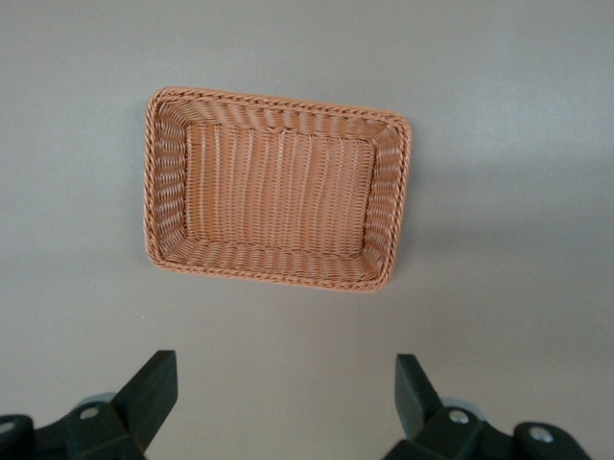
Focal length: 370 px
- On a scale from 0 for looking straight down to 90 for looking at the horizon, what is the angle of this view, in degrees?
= 11
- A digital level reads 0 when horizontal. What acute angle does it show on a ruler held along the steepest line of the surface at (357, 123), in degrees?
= 66
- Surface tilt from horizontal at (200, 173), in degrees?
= 1
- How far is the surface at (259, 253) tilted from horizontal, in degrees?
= 62
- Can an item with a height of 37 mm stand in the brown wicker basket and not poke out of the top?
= yes
